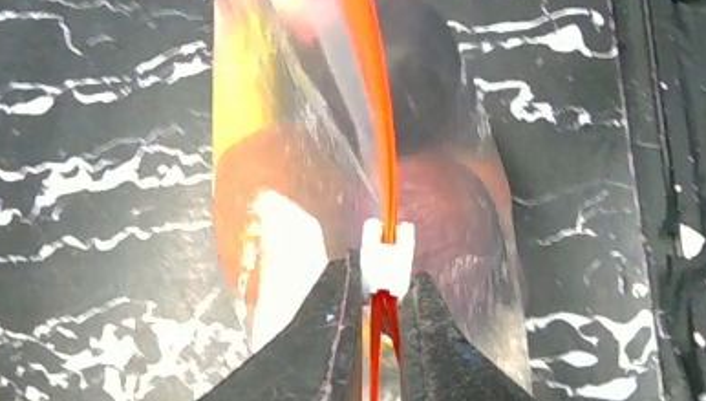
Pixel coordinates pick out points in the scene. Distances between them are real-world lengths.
Straight-line distance, the point at x=280, y=346 to the point at x=410, y=321: 0.02 m.
As the crow flies, the point at x=577, y=356 to the point at x=11, y=193 is 0.33 m.
Between the point at x=280, y=346 and the point at x=692, y=55, the one that lies farther from the camera is the point at x=692, y=55.
The distance from the camera to the point at x=410, y=321 is 0.11 m.
A straight line from the point at x=692, y=55 to the point at x=172, y=317 would be 0.30 m long.
Depth-wise, the point at x=85, y=297 exceeds the point at x=577, y=356 by 0.07 m.
The z-distance from the camera to the point at x=11, y=193 is 0.47 m.
From the viewpoint of this photo, the point at x=172, y=317 is 0.42 m away.
